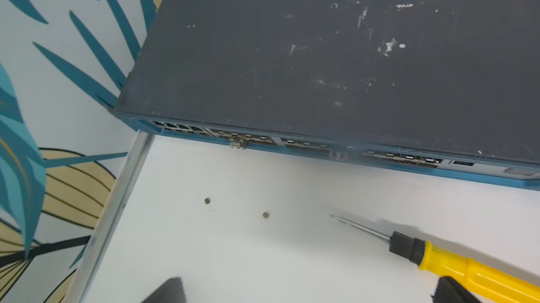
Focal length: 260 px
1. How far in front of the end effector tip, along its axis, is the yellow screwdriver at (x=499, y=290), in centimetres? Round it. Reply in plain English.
4 centimetres in the pointing direction.
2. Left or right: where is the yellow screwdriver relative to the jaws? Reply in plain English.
Pretty sure it's right.
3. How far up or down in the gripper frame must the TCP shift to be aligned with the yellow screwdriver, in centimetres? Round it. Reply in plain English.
6 centimetres down in the wrist view.
